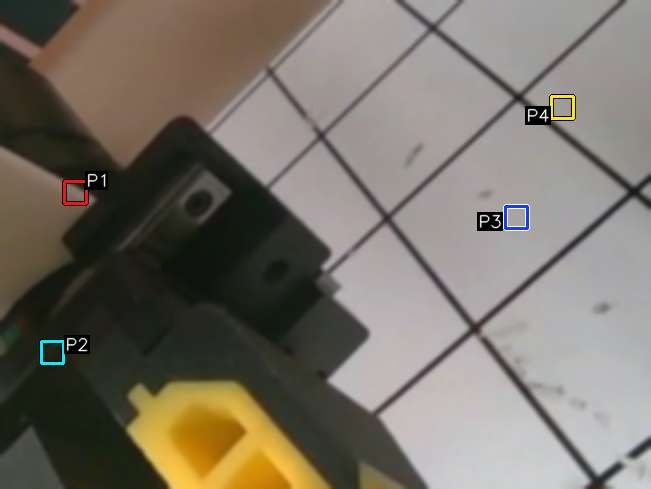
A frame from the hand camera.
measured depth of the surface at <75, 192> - 16.4 cm
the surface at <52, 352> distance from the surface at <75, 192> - 3.1 cm
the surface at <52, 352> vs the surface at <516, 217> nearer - the surface at <52, 352>
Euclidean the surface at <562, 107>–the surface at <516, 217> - 6.9 cm
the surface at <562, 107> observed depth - 49.7 cm
